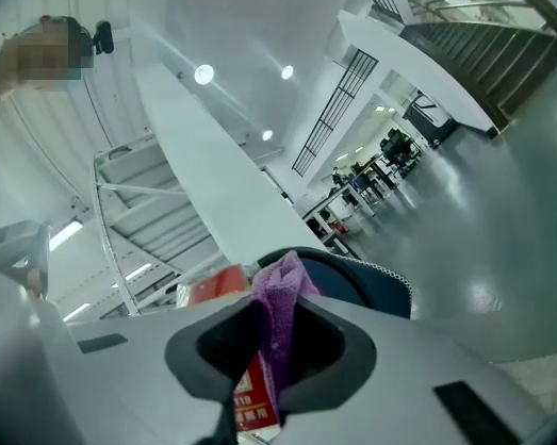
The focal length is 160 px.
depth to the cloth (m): 0.09
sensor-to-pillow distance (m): not in frame
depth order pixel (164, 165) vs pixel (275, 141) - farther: pixel (275, 141)
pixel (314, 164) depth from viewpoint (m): 6.66
